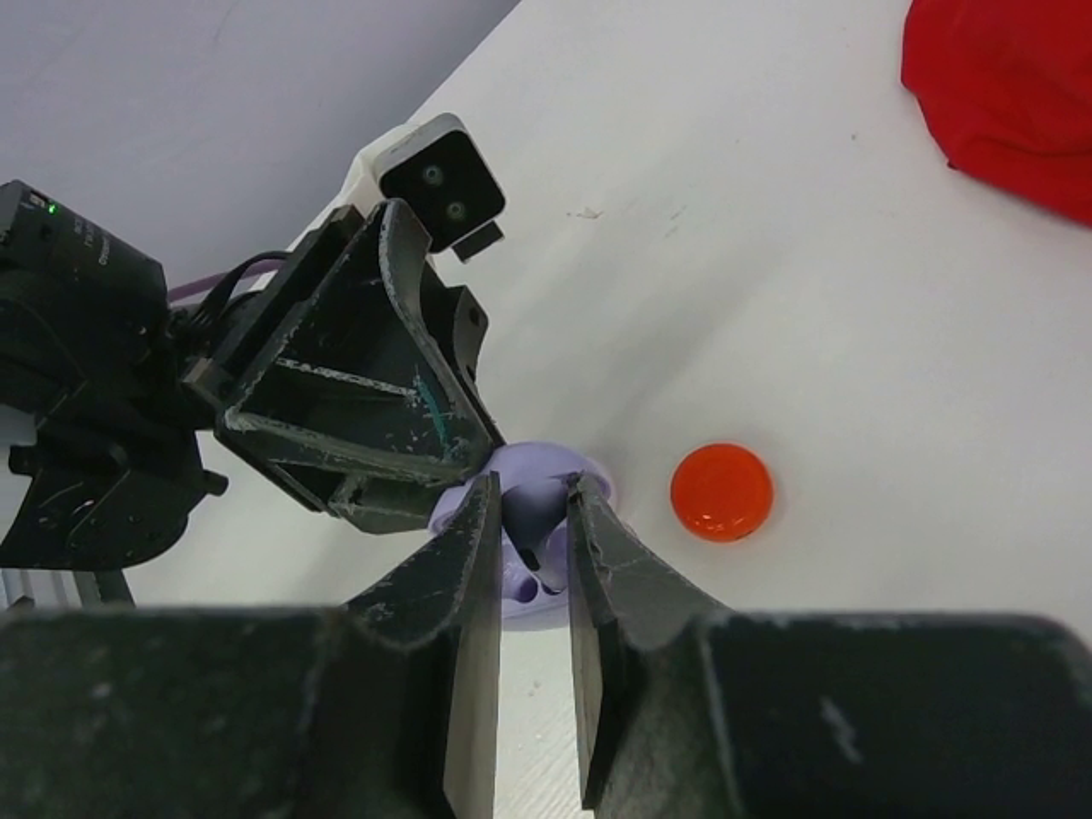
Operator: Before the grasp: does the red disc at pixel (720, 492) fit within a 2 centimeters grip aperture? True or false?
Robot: False
